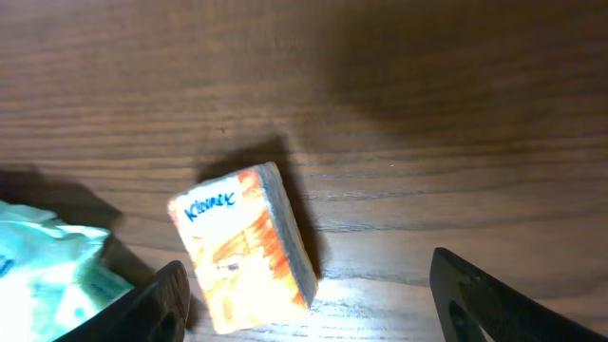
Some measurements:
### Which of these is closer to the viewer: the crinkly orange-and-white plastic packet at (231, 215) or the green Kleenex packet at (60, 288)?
The crinkly orange-and-white plastic packet.

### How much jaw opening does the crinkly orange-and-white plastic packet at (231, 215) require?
It's about 5.2 cm across.

